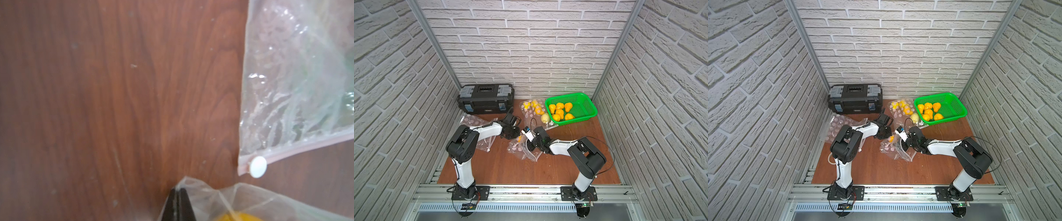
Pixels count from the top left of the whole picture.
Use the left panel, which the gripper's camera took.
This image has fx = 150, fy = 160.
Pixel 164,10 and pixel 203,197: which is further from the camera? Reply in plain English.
Of pixel 164,10 and pixel 203,197, the one farther from the camera is pixel 203,197.

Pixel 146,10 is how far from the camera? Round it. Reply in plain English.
The distance from the camera to pixel 146,10 is 7 centimeters.

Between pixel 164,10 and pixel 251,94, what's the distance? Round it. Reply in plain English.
In the real scene, pixel 164,10 and pixel 251,94 are separated by 8 centimeters, point to point.

